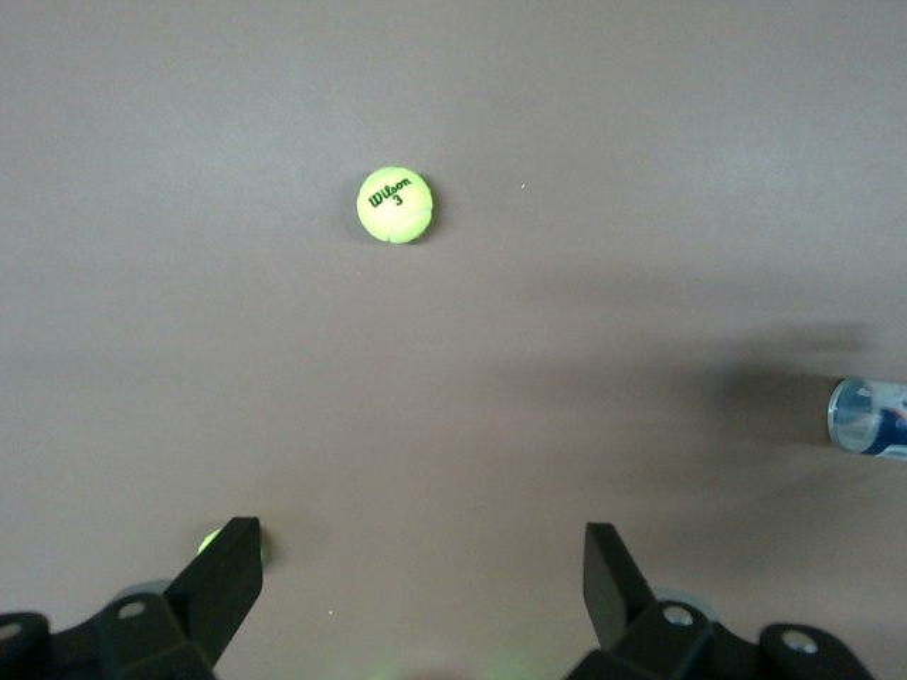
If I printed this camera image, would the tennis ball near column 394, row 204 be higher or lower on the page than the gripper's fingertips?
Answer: higher
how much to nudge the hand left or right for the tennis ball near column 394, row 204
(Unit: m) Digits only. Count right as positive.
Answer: -0.046
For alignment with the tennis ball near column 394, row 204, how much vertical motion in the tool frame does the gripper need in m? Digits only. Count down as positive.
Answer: -0.158
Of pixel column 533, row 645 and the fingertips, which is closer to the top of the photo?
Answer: the fingertips
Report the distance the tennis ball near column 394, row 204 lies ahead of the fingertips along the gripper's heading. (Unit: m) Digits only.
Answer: 0.331
